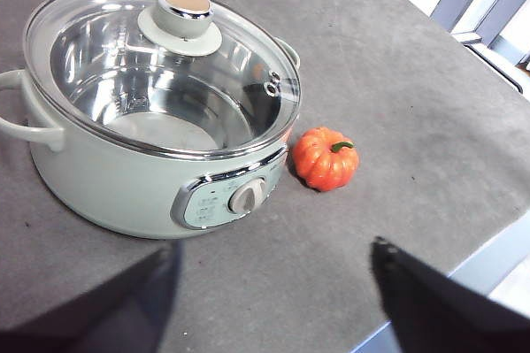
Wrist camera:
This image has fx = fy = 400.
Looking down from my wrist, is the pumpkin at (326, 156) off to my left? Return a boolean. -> False
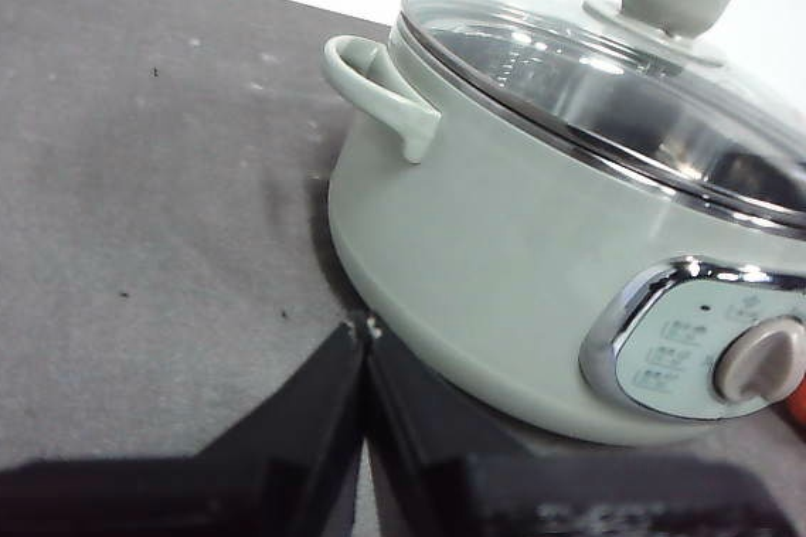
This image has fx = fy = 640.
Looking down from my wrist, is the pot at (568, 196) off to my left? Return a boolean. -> False
